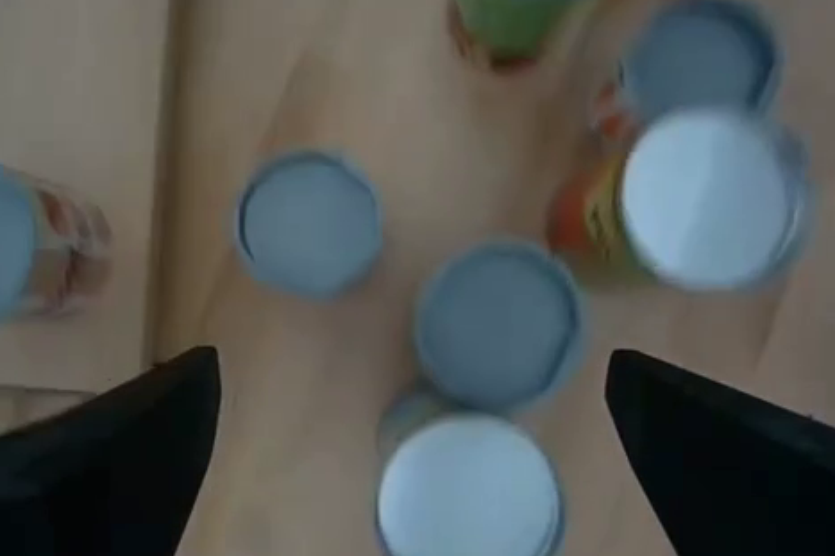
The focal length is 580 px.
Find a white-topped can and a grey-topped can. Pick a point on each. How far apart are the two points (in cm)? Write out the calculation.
White-topped can: at (471, 501), depth ≈ 21.0 cm
Grey-topped can: at (499, 324), depth ≈ 22.9 cm
Difference in the image plane ≈ 6.4 cm
Depth difference = 22.9 − 21.0 = 1.9 cm
Total distance = √(difference in the image plane² + depth difference²) = √(6.4² + 1.9²) = 6.7 cm
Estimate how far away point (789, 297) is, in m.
0.30
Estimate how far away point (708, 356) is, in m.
0.30
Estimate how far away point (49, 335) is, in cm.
26.0
